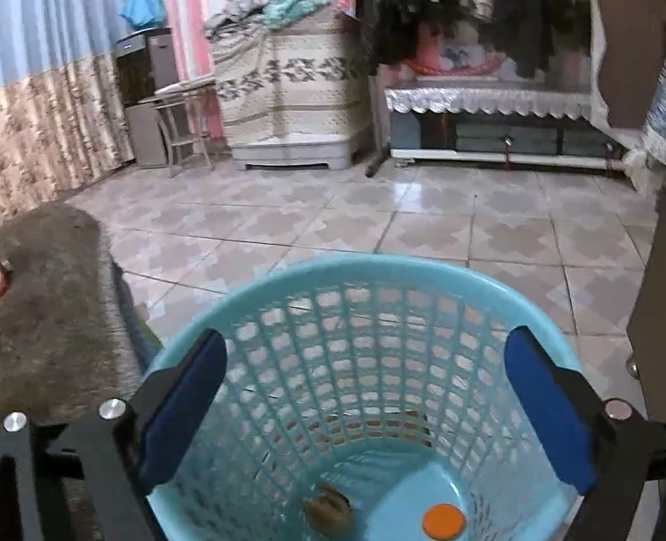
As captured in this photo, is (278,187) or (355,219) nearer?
(355,219)

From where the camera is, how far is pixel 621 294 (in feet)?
2.818

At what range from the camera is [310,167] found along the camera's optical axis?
80.85 inches

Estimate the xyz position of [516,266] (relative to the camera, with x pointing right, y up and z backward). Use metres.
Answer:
(0.551, 0.001, -1.069)

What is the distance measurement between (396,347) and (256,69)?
6.139 ft

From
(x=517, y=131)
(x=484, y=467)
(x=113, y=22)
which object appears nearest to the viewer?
(x=484, y=467)

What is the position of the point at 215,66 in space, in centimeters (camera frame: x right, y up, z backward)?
(-68.4, 111.6, -187.2)

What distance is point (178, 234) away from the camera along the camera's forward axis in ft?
5.179

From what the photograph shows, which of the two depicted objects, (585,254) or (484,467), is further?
(585,254)

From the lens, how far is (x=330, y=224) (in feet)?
4.798

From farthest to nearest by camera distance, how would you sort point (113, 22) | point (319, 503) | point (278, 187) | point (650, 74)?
point (113, 22) > point (278, 187) > point (650, 74) > point (319, 503)

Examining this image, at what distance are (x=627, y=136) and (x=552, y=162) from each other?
42.6cm

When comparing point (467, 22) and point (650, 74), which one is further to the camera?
point (467, 22)

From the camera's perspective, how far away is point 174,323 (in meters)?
1.071

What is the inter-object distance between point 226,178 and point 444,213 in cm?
128.9

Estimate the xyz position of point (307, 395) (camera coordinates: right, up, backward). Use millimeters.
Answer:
(-24, -114, -339)

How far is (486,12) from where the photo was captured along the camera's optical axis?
122.3 cm

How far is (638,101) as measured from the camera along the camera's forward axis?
106.6cm

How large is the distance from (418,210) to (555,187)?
0.660m

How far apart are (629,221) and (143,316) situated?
5.763 ft

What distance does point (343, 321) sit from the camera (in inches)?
12.43

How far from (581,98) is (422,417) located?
1704 millimetres

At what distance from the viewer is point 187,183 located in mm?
2142
